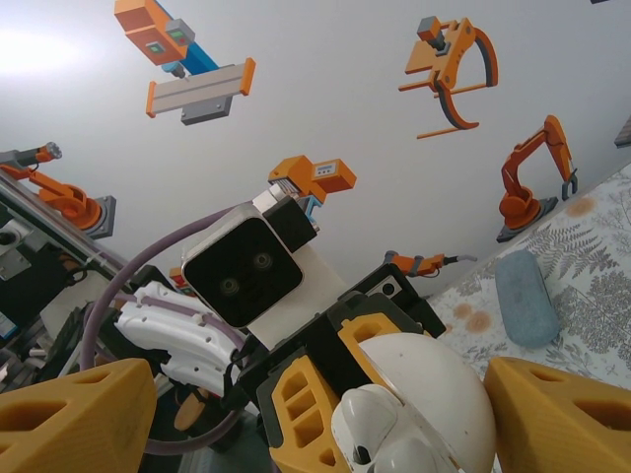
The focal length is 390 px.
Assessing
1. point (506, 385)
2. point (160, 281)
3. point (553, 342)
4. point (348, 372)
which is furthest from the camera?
point (553, 342)

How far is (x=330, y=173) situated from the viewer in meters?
0.67

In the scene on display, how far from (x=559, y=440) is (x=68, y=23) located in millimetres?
720

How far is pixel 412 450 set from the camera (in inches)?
3.43

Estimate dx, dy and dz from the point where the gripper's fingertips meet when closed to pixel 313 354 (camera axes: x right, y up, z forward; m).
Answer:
(-0.002, -0.018, 0.077)

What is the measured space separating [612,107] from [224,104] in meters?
0.63

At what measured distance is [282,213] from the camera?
175 mm

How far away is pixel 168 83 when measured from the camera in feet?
1.96

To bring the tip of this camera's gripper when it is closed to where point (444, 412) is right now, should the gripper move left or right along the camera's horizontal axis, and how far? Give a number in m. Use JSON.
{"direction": "right", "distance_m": 0.027}

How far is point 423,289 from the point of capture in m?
0.77

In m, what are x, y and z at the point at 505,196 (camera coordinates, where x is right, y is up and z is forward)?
(0.339, 0.070, 0.694)

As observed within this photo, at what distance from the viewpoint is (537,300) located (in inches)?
19.49

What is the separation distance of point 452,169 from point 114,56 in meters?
0.57

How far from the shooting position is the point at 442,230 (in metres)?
0.72

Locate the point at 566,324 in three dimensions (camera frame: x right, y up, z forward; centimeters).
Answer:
(31.2, -11.1, 48.1)

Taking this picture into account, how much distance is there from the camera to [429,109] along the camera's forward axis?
0.63 metres

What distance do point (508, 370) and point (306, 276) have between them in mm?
112

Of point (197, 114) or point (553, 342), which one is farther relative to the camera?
point (197, 114)

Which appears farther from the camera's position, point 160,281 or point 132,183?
point 132,183

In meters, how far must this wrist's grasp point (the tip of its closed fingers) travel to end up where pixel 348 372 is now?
0.07

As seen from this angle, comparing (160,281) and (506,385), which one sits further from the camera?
(160,281)

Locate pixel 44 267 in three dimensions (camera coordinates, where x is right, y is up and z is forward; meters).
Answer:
(-0.457, -0.054, 0.647)

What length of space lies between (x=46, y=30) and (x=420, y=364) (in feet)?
2.32

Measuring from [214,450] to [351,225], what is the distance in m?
0.57

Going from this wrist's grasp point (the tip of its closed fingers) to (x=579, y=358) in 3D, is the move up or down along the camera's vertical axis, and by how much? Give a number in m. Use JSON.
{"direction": "down", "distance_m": 0.107}

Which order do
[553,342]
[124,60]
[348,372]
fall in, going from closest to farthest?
[348,372] < [553,342] < [124,60]

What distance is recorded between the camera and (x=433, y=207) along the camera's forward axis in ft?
2.30
